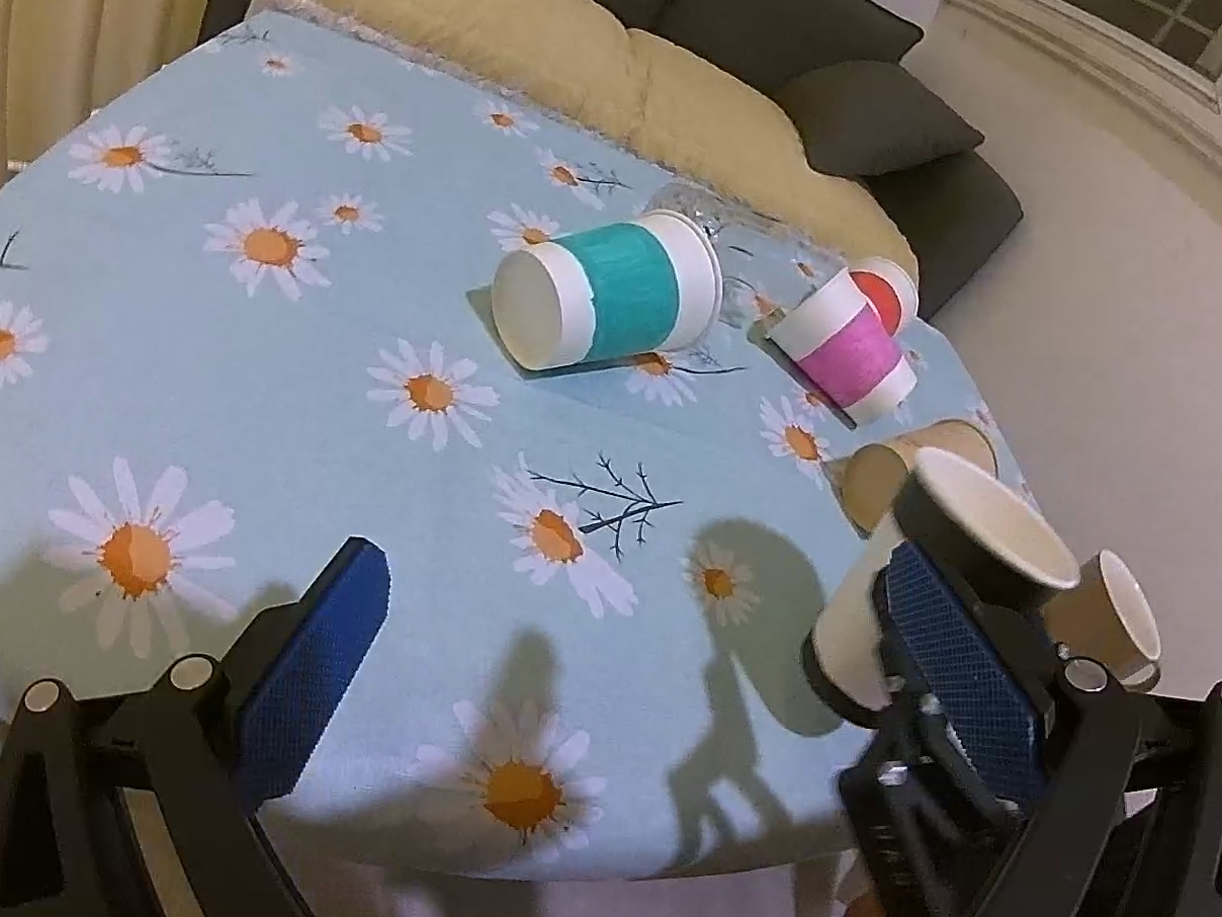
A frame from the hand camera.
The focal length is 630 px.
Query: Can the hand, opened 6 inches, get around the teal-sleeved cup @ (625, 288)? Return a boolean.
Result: true
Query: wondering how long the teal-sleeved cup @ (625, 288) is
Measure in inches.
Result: ~4.4 inches
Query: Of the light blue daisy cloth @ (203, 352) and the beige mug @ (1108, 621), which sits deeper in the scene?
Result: the beige mug
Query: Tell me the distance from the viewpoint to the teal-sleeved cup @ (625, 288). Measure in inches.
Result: ~10.7 inches
